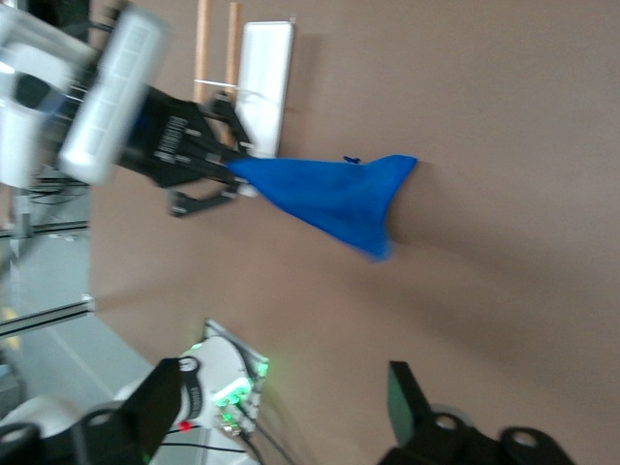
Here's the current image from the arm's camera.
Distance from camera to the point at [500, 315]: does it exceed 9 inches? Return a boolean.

True

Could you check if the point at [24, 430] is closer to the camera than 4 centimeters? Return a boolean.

False

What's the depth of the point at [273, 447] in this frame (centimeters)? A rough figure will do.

82 centimeters

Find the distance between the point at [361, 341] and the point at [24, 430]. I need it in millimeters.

584 millimeters

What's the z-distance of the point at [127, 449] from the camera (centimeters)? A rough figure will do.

9 centimeters

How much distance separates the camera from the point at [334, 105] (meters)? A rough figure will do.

0.63 meters

